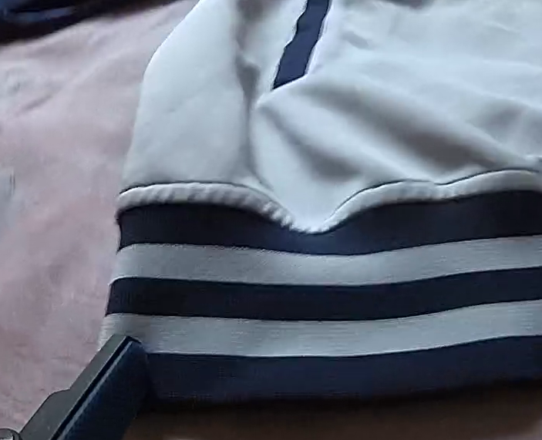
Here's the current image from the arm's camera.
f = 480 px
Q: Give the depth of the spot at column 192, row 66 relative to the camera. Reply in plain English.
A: From the lens, the spot at column 192, row 66 is about 18.3 cm away.
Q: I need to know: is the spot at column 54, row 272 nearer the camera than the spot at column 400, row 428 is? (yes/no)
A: no
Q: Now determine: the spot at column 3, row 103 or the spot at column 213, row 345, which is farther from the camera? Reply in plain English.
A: Given the spot at column 3, row 103 and the spot at column 213, row 345, the farther one from the lens is the spot at column 3, row 103.
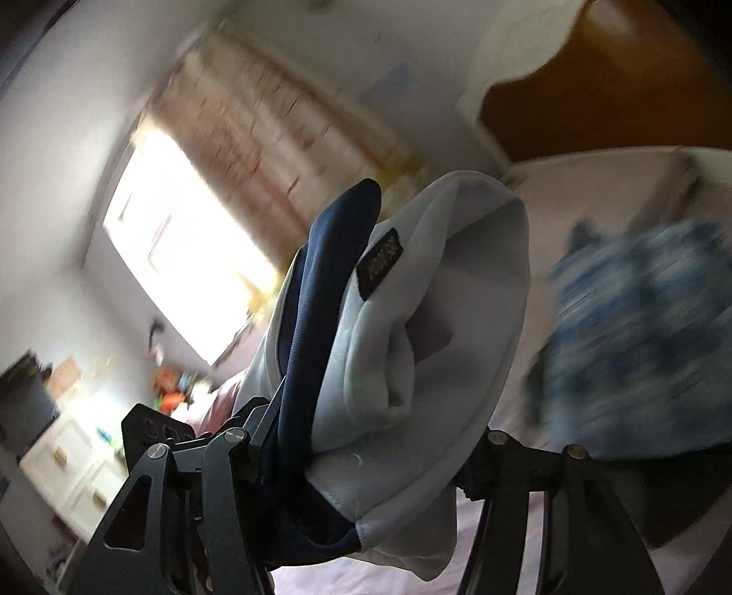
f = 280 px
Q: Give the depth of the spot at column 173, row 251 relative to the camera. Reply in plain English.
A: From the lens, the spot at column 173, row 251 is about 168.7 cm away.
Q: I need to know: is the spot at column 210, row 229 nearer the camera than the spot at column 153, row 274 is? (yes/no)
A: yes
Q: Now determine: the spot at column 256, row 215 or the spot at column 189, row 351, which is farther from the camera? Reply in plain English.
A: Given the spot at column 256, row 215 and the spot at column 189, row 351, the farther one from the lens is the spot at column 189, row 351.
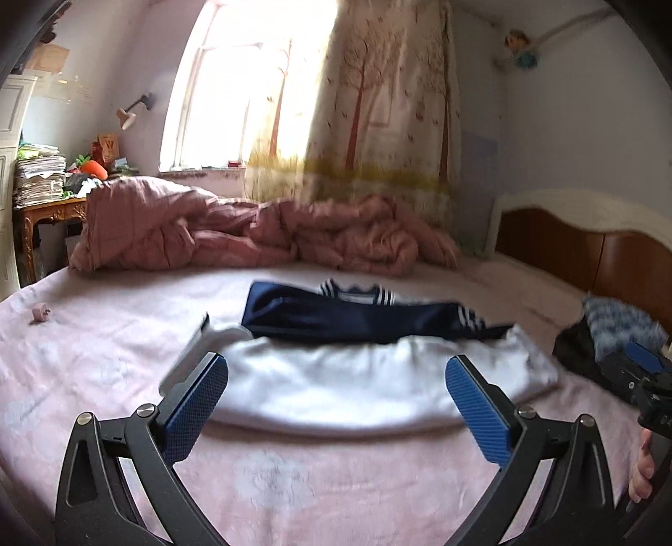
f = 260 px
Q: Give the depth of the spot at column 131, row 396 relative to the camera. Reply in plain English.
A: From the lens, the spot at column 131, row 396 is about 22.0 cm away.
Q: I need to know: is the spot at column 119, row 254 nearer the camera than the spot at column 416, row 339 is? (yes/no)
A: no
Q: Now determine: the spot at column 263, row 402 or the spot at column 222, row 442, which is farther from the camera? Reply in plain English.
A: Given the spot at column 263, row 402 and the spot at column 222, row 442, the farther one from the lens is the spot at column 263, row 402.
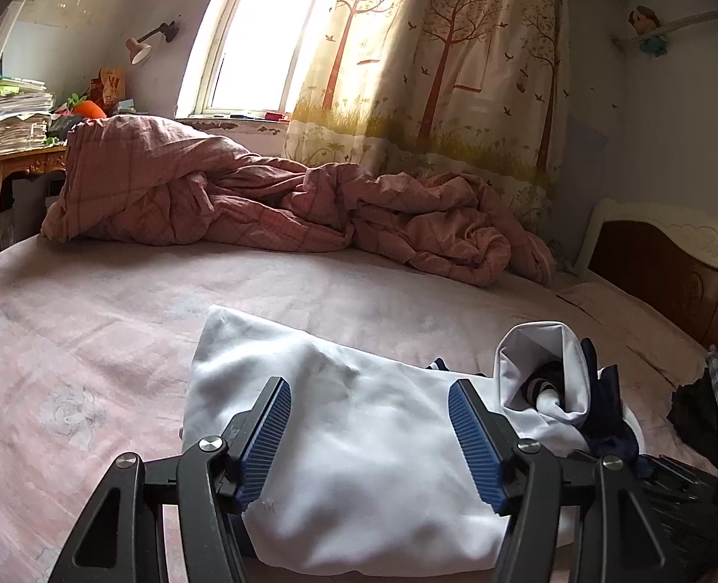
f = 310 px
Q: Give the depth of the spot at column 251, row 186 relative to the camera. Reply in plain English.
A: From the lens, the spot at column 251, row 186 is about 68.9 cm away.
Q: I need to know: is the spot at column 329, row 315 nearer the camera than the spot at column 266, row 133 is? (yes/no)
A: yes
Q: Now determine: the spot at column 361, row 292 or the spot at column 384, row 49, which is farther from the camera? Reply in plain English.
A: Given the spot at column 361, row 292 and the spot at column 384, row 49, the farther one from the lens is the spot at column 384, row 49.
